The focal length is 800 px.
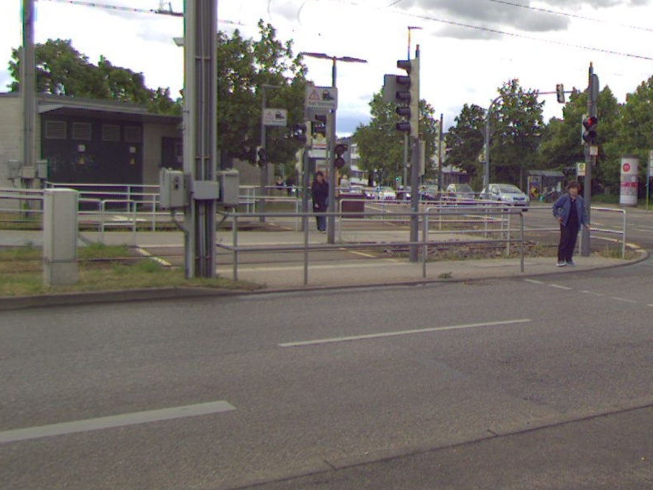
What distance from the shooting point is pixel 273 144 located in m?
33.2

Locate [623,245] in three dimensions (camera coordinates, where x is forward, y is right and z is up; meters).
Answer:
(17.21, 6.61, -0.04)

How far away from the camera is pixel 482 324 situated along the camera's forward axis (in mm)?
8229

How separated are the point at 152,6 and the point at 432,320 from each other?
53.4 ft

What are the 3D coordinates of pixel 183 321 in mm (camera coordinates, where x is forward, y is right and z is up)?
(8552, -1403, -734)

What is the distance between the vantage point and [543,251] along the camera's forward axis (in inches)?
638

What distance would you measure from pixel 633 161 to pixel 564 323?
58839 mm

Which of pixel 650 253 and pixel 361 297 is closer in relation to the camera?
pixel 361 297

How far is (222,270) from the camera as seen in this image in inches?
496

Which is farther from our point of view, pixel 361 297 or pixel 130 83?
pixel 130 83

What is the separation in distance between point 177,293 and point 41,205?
6.85 ft

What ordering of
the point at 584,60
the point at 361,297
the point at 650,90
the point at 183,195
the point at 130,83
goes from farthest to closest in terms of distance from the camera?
the point at 650,90 > the point at 130,83 > the point at 584,60 > the point at 183,195 > the point at 361,297

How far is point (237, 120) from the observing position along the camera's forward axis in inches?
1420

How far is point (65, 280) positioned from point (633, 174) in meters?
65.6

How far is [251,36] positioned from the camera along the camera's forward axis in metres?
32.3

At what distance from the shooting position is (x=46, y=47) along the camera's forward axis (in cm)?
5174

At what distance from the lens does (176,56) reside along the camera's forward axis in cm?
1130

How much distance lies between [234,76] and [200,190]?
20.7 metres

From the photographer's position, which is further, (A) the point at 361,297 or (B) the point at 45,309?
(A) the point at 361,297

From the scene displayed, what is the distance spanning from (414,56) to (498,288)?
571 cm

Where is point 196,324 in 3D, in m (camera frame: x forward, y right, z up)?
(8.49, -1.28, -0.75)

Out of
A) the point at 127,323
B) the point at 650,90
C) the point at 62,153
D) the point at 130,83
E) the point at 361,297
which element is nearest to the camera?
the point at 127,323

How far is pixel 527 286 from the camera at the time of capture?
426 inches
